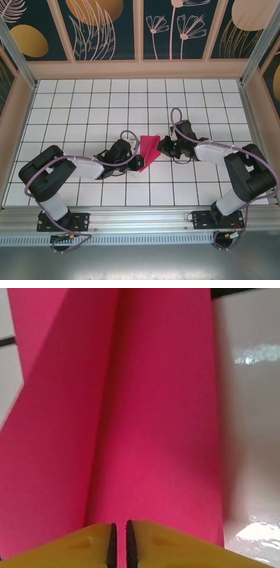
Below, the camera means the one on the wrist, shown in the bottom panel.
**Question:** The spot at <72, 536> or the paper seen at <133, 388>, farther from camera?
(1) the paper seen at <133, 388>
(2) the spot at <72, 536>
**Answer:** (1) the paper seen at <133, 388>

**Question:** If you measured from the camera, how much farther would the spot at <94, 477> be than the spot at <257, 324>?
(1) 51 millimeters
(2) 24 millimeters
(3) 11 millimeters
(4) 5 millimeters
**Answer:** (1) 51 millimeters

**Question:** Estimate the true distance between the spot at <72, 536> and the paper seen at <133, 388>.
(1) 38 millimeters
(2) 59 millimeters
**Answer:** (2) 59 millimeters

**Question:** I'd like the distance from the camera to the spot at <167, 524>.
(1) 130 millimeters
(2) 74 millimeters
**Answer:** (1) 130 millimeters

**Question:** What's the z-distance of the spot at <136, 309> from the camera?
(1) 75 millimeters
(2) 117 millimeters
**Answer:** (2) 117 millimeters

